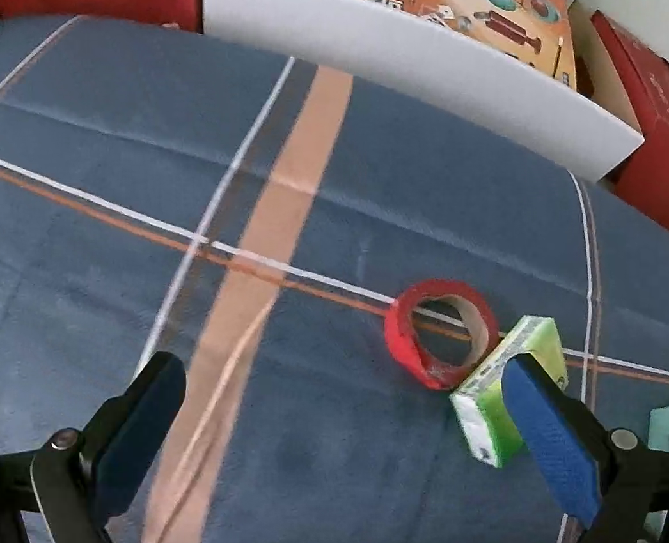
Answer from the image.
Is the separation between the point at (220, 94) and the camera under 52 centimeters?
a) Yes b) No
a) Yes
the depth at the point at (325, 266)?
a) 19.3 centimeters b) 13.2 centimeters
a) 19.3 centimeters
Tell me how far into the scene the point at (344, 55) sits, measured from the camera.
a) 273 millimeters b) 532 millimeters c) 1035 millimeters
a) 273 millimeters
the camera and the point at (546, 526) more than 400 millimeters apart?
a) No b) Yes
a) No
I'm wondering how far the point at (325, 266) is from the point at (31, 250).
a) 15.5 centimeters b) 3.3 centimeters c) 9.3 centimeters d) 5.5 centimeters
a) 15.5 centimeters
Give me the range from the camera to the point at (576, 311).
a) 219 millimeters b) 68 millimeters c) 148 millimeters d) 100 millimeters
a) 219 millimeters
